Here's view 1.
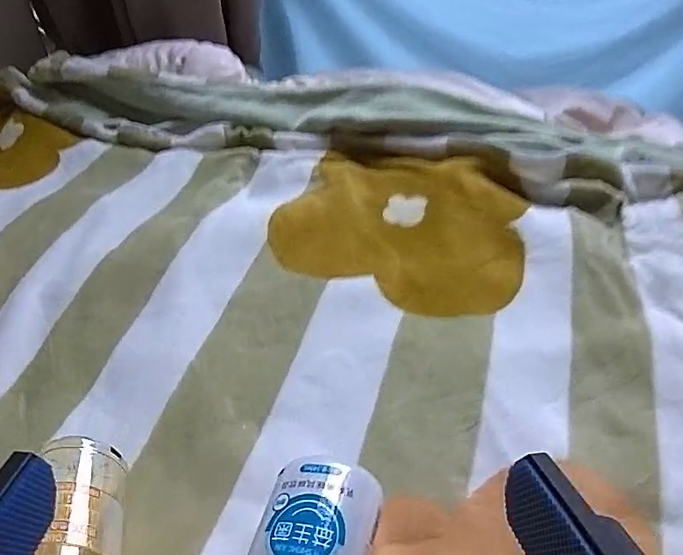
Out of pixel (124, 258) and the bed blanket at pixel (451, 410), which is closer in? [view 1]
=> The bed blanket at pixel (451, 410) is the nearer one.
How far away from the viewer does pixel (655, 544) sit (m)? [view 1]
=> Pixel (655, 544) sits about 0.258 meters away.
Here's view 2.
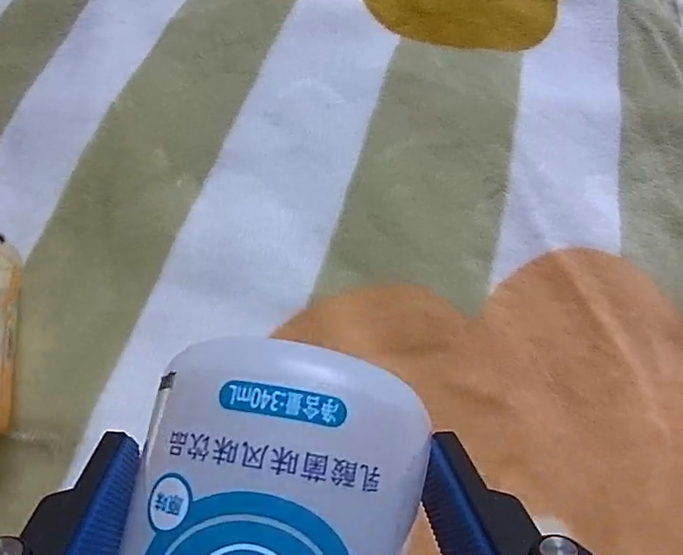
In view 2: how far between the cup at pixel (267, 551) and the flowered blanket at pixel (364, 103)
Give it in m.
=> Roughly 0.233 meters in a straight line.
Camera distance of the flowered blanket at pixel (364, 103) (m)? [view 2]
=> Around 0.268 meters.
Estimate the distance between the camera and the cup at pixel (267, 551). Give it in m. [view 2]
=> 0.077 meters or so.
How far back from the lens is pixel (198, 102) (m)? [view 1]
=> That's 0.635 meters.
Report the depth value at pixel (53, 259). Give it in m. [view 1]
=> 0.457 meters or so.
